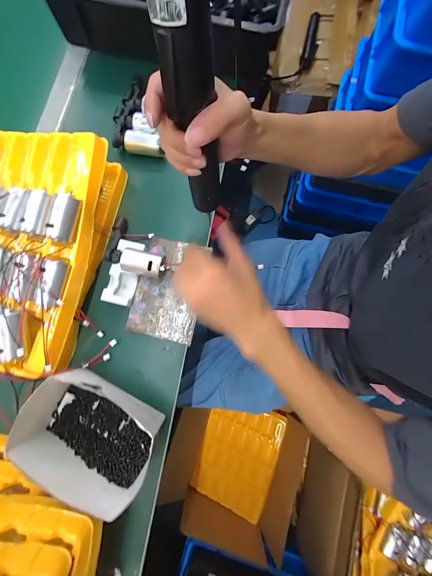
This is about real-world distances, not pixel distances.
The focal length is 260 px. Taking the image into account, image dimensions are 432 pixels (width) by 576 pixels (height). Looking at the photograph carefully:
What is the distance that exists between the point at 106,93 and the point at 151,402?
0.554 m

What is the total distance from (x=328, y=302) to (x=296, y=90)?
2.481ft

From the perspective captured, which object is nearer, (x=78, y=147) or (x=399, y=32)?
(x=78, y=147)

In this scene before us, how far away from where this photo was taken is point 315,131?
0.993 ft

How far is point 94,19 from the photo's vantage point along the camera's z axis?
40.5 centimetres

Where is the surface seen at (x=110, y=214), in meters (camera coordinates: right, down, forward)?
(-0.173, -0.121, 0.405)

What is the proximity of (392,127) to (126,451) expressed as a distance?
0.532 meters

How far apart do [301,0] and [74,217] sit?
3.526ft

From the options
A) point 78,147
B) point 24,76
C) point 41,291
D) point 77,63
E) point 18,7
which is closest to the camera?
point 41,291

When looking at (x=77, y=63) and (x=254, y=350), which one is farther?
(x=77, y=63)

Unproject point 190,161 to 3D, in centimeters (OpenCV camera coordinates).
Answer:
(-2.4, -11.6, 23.1)

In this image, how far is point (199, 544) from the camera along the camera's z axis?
0.707m

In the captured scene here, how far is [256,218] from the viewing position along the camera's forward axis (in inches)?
47.60

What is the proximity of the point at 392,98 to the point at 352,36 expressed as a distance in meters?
0.540

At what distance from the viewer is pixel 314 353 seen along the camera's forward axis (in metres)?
0.475

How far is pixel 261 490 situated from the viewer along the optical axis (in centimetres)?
84.7

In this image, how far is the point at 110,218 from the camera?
40.5 cm

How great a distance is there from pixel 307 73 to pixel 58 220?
884 millimetres

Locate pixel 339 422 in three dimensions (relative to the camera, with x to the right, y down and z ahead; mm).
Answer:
(121, 133, 265)

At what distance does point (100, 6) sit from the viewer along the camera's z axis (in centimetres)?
38.2

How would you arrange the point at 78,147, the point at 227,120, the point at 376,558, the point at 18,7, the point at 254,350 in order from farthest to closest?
the point at 18,7 → the point at 376,558 → the point at 78,147 → the point at 254,350 → the point at 227,120

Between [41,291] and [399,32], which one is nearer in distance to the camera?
[41,291]

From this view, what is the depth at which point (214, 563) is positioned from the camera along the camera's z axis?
2.172 feet
